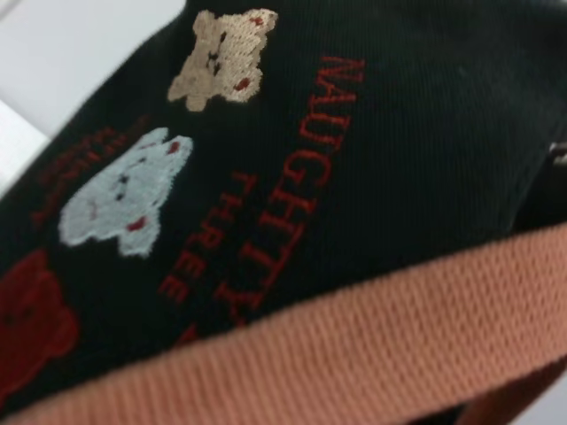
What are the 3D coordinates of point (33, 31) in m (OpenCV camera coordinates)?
(-0.309, -0.220, 0.653)

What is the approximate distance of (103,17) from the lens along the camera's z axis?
0.656 meters

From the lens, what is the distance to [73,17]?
25.63 inches

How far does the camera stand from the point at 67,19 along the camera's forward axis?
65.2 cm

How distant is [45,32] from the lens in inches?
25.83

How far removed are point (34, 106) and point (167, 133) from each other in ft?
2.140

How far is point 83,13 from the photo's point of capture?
651 millimetres

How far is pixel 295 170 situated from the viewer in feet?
0.381

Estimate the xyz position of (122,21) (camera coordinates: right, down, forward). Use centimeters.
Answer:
(-20.4, -23.5, 66.2)

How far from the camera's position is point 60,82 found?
0.693 m

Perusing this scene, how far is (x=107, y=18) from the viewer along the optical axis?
2.157 ft
